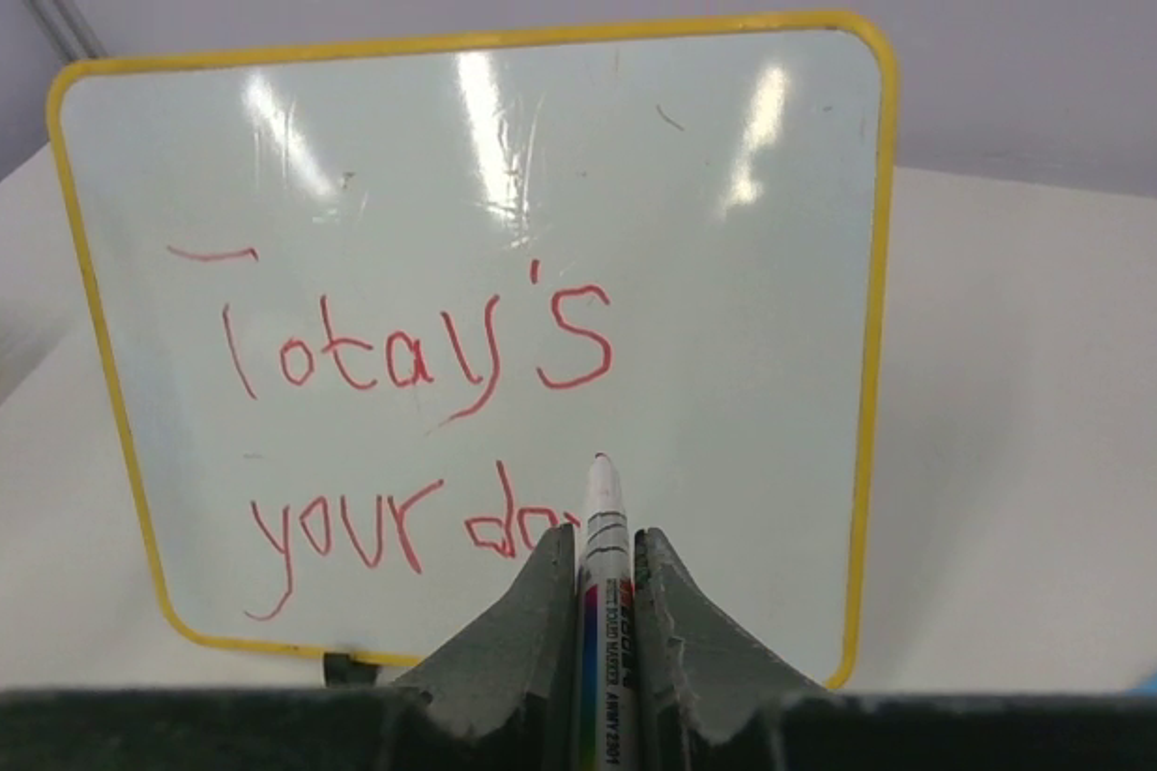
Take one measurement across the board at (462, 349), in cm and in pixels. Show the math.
Actual size ≈ 34.7 cm
Edges: (102, 349), (877, 349)
Size in the image = 877 − 102 = 775 px
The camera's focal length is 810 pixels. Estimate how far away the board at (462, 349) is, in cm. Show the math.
Depth = focal length × actual size ÷ size in the image = 810 × 34.7 ÷ 775 = 36.3 cm
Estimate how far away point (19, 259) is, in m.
0.67
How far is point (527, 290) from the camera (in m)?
0.33
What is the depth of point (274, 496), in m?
0.38
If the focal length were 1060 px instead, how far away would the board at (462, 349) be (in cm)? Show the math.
Depth = focal length × actual size ÷ size in the image = 1060 × 34.7 ÷ 775 = 47.5 cm
